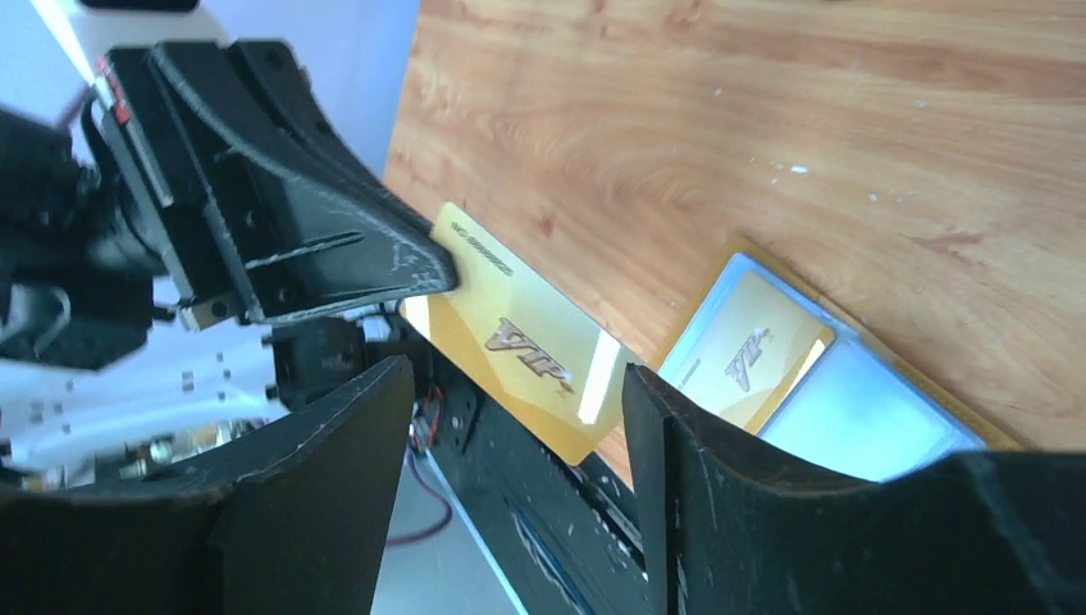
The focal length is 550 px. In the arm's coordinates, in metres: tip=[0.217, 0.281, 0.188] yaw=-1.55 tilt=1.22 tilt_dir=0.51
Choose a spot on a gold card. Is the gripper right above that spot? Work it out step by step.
Gold card: at (507, 327)
Where the gripper would land: (600, 368)
Gap right in the image: about -0.024 m
Gap up in the image: about 0.013 m
Image right, in the arm's axes = (cos(yaw), sin(yaw)) = (cos(-1.55), sin(-1.55)) = (0.021, -1.000)
Image up, in the arm's axes = (-sin(yaw), cos(yaw)) = (1.000, 0.021)
Move = gap right * image right + gap up * image up = -0.024 * (0.021, -1.000) + 0.013 * (1.000, 0.021) = (0.012, 0.024) m
New position = tip + move = (0.217, 0.281) + (0.012, 0.024) = (0.229, 0.305) m
Length of the move = sqrt(0.012^2 + 0.024^2) = 0.027 m
Lined up (within 0.02 m)? 0.027 >= 0.02, so no
